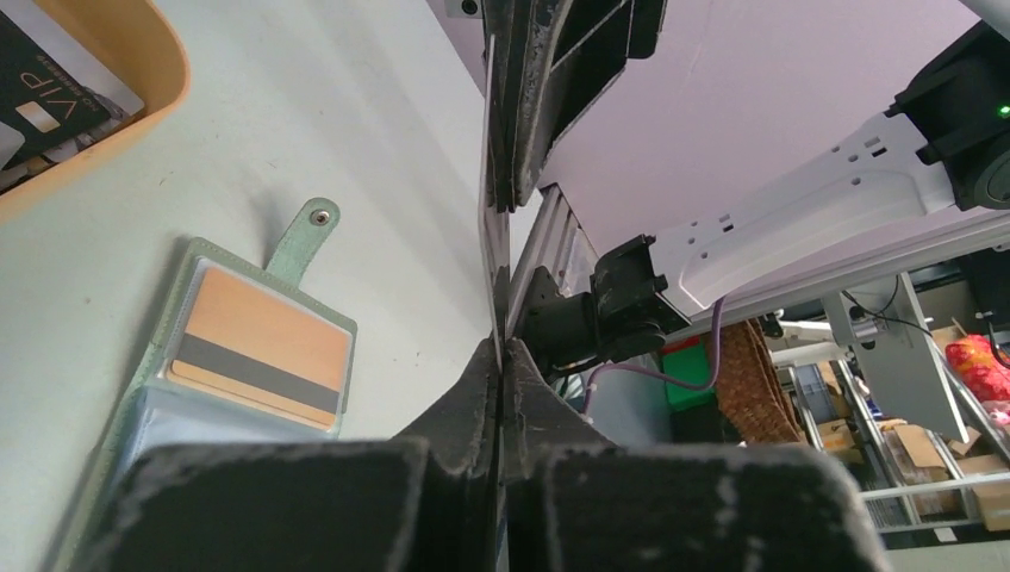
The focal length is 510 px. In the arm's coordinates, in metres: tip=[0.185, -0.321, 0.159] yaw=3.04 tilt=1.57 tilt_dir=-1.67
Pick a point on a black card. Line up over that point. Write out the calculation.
Black card: pixel (50, 107)
Spot straight below the gripper: (207, 461)
Error right in the picture ≈ -0.116 m
Error up in the picture ≈ 0.099 m
Picture right, in the arm's axes = (cos(yaw), sin(yaw)) = (cos(3.04), sin(3.04)) = (-0.995, 0.101)
Picture up, in the arm's axes = (-sin(yaw), cos(yaw)) = (-0.101, -0.995)
Move = error right × picture right + error up × picture up = -0.116 × (-0.995, 0.101) + 0.099 × (-0.101, -0.995) = (0.105, -0.110) m
Target = tip + move = (0.185, -0.321) + (0.105, -0.110) = (0.290, -0.431) m
Distance to move = √(0.105² + (-0.110)²) = 0.152 m
Lined up before moving (within 0.02 m)? 0.152 ≥ 0.02, so no
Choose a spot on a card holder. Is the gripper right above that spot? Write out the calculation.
Card holder: pixel (239, 380)
Spot straight below the gripper: (207, 461)
Error right in the picture ≈ -0.003 m
Error up in the picture ≈ 0.034 m
Picture right, in the arm's axes = (cos(yaw), sin(yaw)) = (cos(3.04), sin(3.04)) = (-0.995, 0.101)
Picture up, in the arm's axes = (-sin(yaw), cos(yaw)) = (-0.101, -0.995)
Move = error right × picture right + error up × picture up = -0.003 × (-0.995, 0.101) + 0.034 × (-0.101, -0.995) = (0.000, -0.034) m
Target = tip + move = (0.185, -0.321) + (0.000, -0.034) = (0.185, -0.355) m
Distance to move = √(0.000² + (-0.034)²) = 0.034 m
Lined up (within 0.02 m)? 0.034 ≥ 0.02, so no
